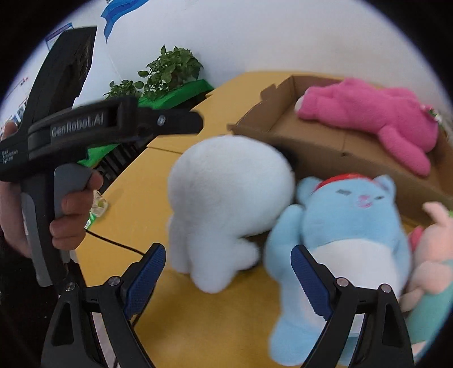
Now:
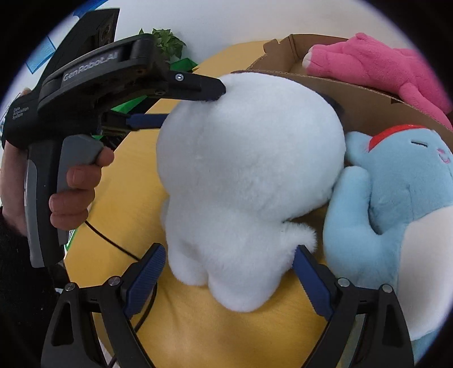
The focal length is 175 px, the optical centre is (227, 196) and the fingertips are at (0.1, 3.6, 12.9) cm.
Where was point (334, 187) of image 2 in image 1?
[277, 218]
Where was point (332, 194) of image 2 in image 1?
[275, 222]
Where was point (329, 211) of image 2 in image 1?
[270, 234]
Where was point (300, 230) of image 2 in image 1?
[247, 245]
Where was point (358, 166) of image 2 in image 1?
[299, 204]
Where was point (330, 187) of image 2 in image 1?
[274, 218]
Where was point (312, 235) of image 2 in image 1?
[256, 249]
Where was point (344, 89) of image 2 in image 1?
[302, 145]
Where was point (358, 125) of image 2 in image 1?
[317, 170]
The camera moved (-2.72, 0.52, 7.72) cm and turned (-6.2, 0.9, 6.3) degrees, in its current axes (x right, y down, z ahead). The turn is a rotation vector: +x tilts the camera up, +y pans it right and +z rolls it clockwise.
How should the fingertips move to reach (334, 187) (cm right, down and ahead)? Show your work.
In image 1: (277, 218)
Lens distortion: too large to triangulate
Depth by eye ≈ 11.4 cm
Right of the camera ≈ 8.0 cm
Down from the camera ≈ -0.7 cm
From the fingertips = (right, down, depth) − fingertips = (8.0, -0.7, 11.4) − (0.1, 3.6, 12.9) = (7.9, -4.3, -1.5) cm
Is that point where the fingertips would close? no
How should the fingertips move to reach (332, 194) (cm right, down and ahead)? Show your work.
In image 1: (275, 222)
Lens distortion: too large to triangulate
Depth by eye ≈ 11.4 cm
Right of the camera ≈ 7.9 cm
Down from the camera ≈ -0.2 cm
From the fingertips = (right, down, depth) − fingertips = (7.9, -0.2, 11.4) − (0.1, 3.6, 12.9) = (7.8, -3.8, -1.5) cm
Is that point where the fingertips would close? no
